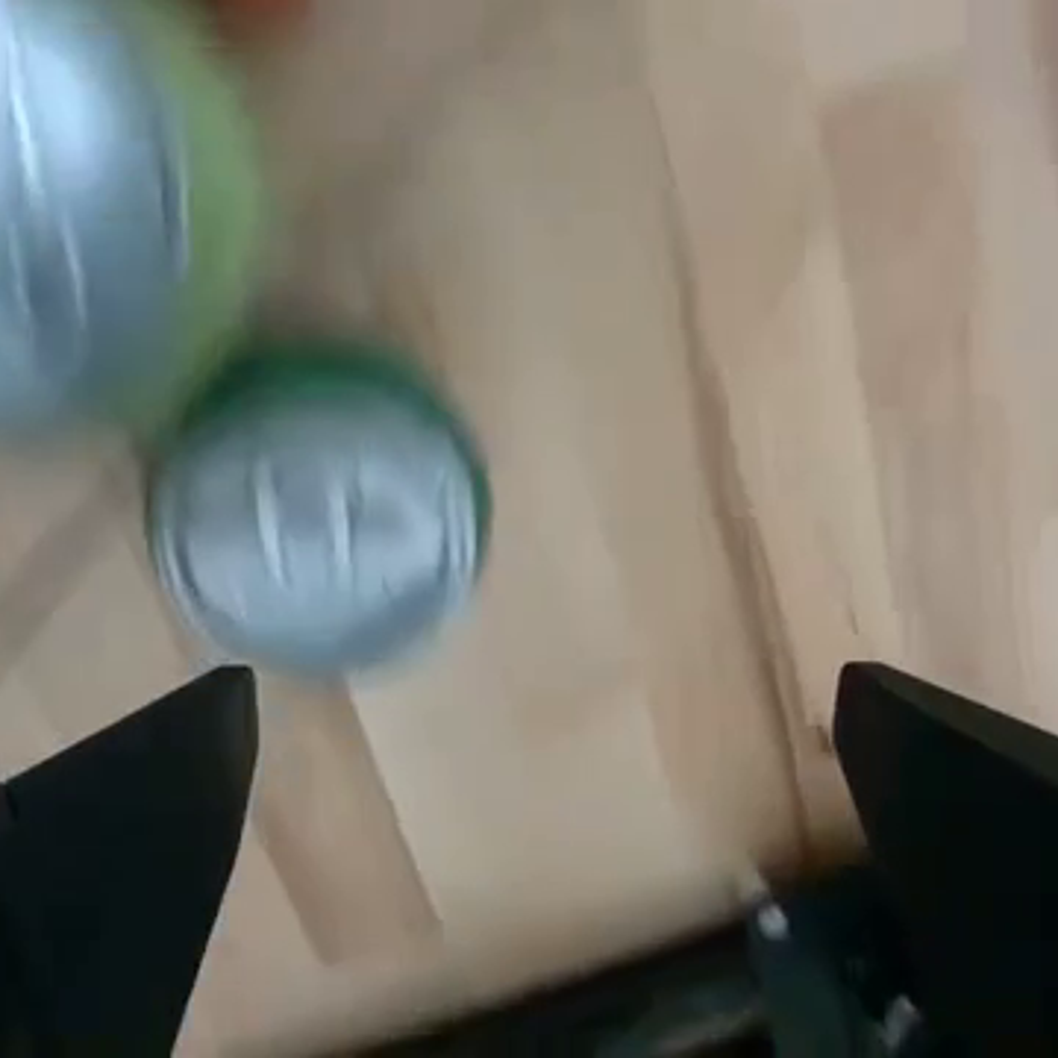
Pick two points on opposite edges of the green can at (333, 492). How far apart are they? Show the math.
True span ≈ 5.9 cm
Edges: (185, 617), (445, 400)
Apparent span = √((445 - 185)² + (617 - 400)²) = 339 px
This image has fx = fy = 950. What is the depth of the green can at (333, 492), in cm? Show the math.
Depth = focal length × true span / apparent span = 950 × 5.9 / 339 = 16.5 cm
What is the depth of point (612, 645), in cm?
31.4
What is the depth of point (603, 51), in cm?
25.8
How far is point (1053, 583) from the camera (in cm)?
33.0
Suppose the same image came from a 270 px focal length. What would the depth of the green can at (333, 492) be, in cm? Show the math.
Depth = focal length × true span / apparent span = 270 × 5.9 / 339 = 4.7 cm
